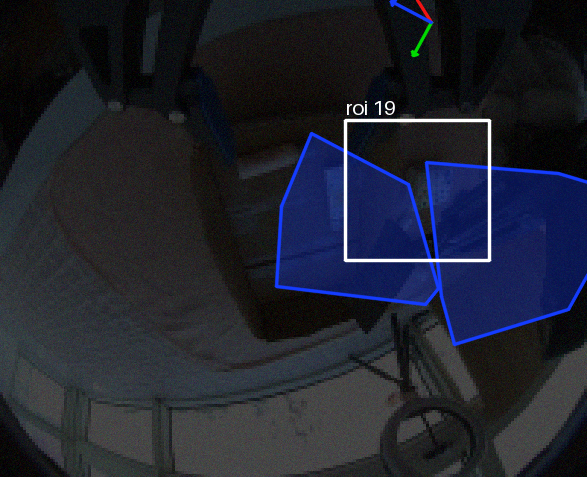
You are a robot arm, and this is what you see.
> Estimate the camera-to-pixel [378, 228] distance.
~24.1 centimeters
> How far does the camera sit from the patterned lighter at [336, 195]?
~23.5 centimeters
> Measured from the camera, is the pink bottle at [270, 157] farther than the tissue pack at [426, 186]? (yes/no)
No
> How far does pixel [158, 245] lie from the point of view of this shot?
~23.7 centimeters
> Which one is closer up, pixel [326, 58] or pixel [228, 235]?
Pixel [326, 58]
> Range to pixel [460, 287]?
~46.3 centimeters
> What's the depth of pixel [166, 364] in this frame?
~38.8 centimeters
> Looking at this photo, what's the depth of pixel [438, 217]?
~32.6 centimeters
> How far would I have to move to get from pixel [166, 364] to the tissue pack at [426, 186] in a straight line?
~61.4 centimeters
